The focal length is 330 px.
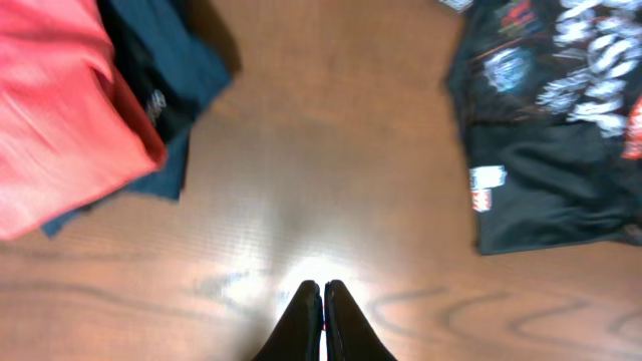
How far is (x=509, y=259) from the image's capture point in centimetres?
41.3

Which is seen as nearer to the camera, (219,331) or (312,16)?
(312,16)

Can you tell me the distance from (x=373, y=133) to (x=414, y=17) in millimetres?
137

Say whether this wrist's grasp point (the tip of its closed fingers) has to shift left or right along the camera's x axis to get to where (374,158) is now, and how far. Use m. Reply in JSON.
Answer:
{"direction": "right", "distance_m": 0.062}

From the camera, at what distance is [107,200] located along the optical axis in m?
0.382

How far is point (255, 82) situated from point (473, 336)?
0.425 m

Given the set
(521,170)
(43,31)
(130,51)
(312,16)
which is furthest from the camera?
(521,170)

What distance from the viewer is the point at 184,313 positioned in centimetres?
40.7

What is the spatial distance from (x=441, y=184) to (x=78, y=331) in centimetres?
48.8

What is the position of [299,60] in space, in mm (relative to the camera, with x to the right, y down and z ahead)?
(-27, -136, 367)

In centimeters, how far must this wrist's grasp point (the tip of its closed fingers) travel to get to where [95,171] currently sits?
23.6

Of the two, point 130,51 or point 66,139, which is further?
point 130,51

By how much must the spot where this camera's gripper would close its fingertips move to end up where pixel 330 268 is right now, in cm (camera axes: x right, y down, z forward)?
(1.0, 7.5, 31.1)

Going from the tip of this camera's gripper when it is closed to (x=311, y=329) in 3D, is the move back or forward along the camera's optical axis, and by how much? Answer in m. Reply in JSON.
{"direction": "back", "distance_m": 0.022}

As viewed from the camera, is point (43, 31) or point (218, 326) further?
point (218, 326)

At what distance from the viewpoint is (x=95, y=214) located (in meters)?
0.384

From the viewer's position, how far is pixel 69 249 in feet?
1.275

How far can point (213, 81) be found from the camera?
320 mm

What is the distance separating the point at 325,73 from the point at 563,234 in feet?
1.169

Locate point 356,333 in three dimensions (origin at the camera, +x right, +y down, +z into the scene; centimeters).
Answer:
(0.6, 2.9, 6.2)

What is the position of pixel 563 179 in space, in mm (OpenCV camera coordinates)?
(295, -2, 398)

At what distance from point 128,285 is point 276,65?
321mm

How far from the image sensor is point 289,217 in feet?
1.293

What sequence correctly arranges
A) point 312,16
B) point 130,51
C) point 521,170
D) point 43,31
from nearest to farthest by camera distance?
point 43,31
point 130,51
point 312,16
point 521,170

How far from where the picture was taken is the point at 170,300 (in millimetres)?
404

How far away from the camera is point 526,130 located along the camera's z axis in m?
0.387

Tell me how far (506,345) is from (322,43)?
453 mm
